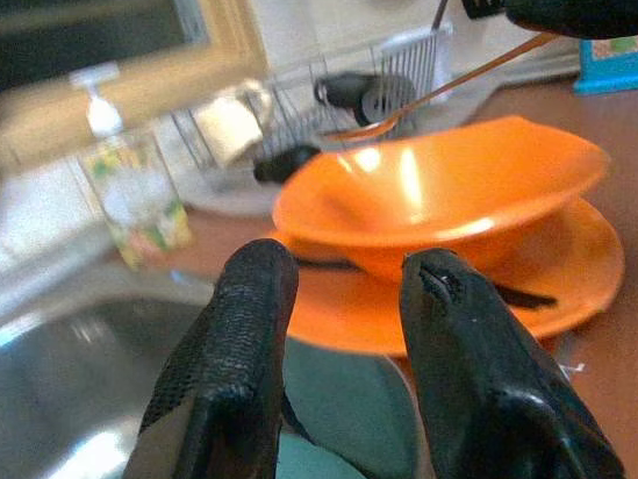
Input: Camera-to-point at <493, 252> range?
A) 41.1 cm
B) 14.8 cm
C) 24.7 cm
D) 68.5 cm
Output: C) 24.7 cm
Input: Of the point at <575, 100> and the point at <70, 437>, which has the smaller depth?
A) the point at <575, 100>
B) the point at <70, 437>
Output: B) the point at <70, 437>
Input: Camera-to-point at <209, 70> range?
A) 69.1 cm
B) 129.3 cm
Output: A) 69.1 cm
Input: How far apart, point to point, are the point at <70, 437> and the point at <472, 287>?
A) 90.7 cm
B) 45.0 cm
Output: B) 45.0 cm
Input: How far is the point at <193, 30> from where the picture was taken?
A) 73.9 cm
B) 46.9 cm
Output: A) 73.9 cm
